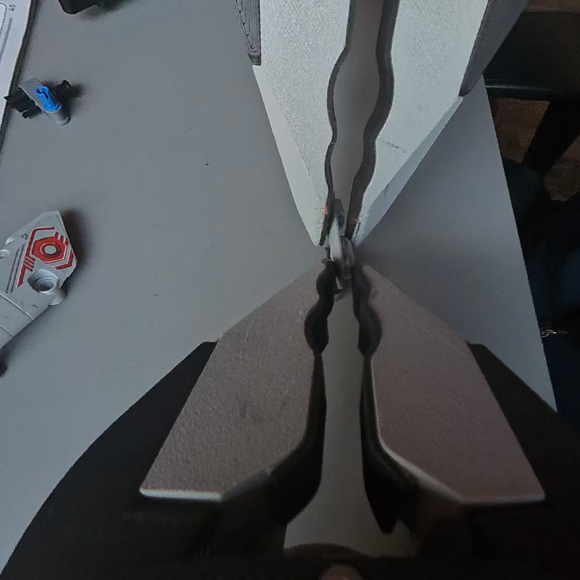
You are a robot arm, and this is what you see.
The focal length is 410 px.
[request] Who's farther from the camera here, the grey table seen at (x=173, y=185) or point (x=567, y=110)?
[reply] Point (x=567, y=110)
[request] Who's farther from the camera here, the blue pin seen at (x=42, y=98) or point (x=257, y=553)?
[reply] The blue pin seen at (x=42, y=98)
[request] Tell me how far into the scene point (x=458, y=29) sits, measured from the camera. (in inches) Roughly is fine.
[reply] 4 in
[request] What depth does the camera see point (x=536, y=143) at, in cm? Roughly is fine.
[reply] 47 cm
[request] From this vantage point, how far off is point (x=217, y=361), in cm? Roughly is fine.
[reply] 9 cm
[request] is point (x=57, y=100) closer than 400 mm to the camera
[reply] Yep
